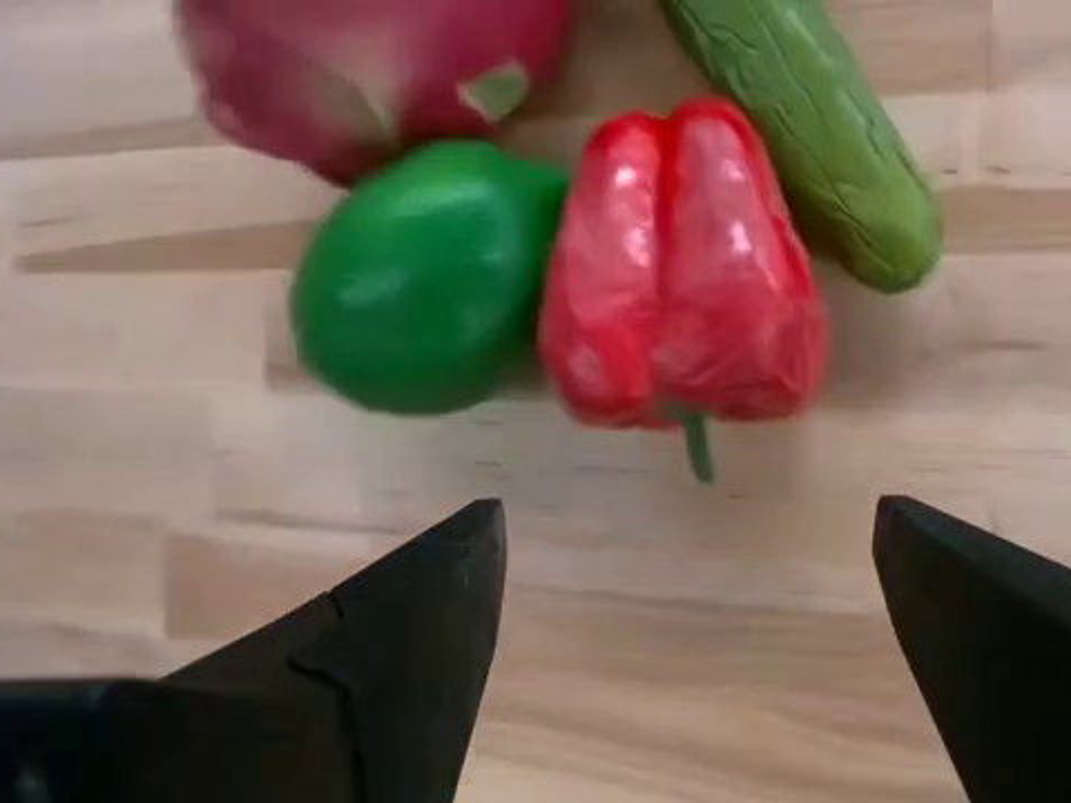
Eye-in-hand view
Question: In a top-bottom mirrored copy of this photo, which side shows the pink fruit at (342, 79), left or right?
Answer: Left.

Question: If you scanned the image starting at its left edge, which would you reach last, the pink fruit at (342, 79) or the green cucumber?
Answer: The green cucumber.

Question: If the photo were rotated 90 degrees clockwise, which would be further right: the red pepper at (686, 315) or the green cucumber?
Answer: The green cucumber.

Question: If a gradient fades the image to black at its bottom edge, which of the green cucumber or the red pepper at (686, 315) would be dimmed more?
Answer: The red pepper.

